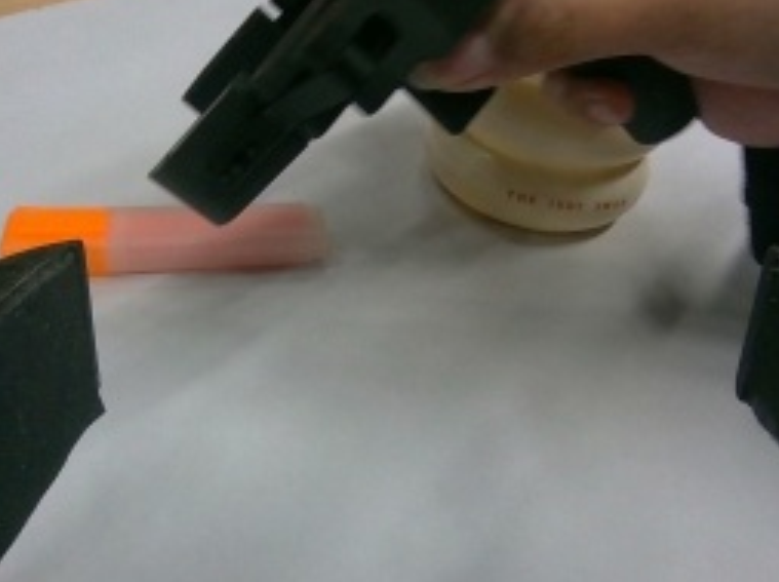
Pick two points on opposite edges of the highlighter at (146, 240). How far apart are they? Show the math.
Actual span ≈ 11.3 cm
Opposite edges: (1, 242), (324, 238)
Apparent span = √((324 − 1)² + (242 − 238)²) = 323 px
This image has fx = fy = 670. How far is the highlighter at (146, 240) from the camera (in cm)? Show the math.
Distance = focal length × actual span ÷ apparent span = 670 × 11.3 ÷ 323 = 23.4 cm
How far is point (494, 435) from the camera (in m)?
0.208
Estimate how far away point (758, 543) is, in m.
0.190
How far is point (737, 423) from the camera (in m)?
0.223
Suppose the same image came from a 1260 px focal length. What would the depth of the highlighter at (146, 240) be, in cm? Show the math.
Distance = focal length × actual span ÷ apparent span = 1260 × 11.3 ÷ 323 = 44.1 cm
